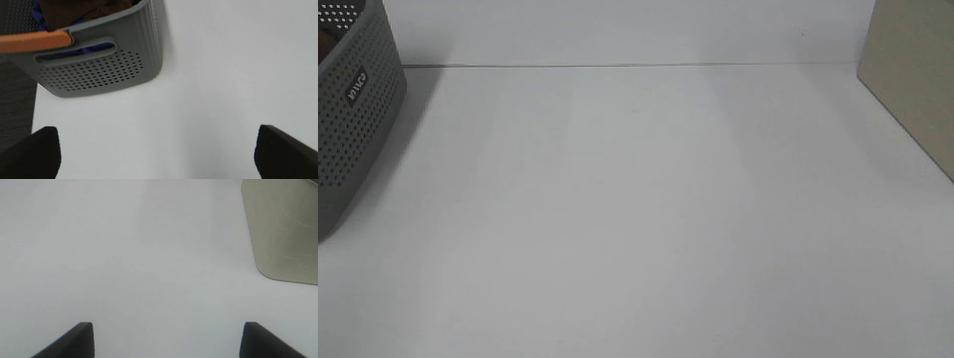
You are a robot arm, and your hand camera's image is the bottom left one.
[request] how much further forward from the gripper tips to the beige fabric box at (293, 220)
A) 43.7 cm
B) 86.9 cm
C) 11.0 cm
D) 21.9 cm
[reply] D
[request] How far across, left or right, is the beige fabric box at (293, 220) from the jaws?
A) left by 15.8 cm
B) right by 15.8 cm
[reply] B
